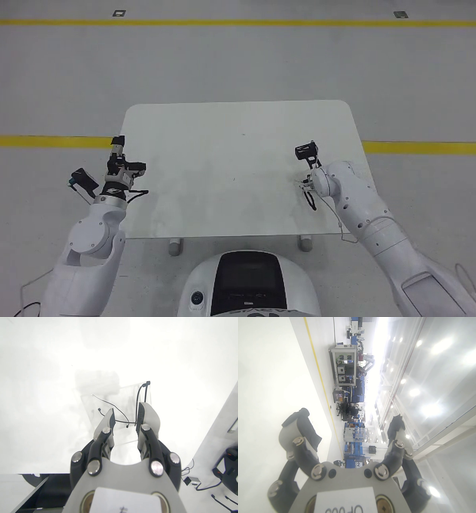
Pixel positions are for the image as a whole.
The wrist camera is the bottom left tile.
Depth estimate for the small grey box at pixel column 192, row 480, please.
140.5 centimetres
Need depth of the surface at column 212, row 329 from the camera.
14.4 centimetres
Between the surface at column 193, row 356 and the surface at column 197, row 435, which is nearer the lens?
the surface at column 193, row 356
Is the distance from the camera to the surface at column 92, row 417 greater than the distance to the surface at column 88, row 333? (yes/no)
yes
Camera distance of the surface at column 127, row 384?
15.2 centimetres
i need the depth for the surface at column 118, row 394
15.5 centimetres
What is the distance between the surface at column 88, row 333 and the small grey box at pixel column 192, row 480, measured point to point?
219.8 centimetres
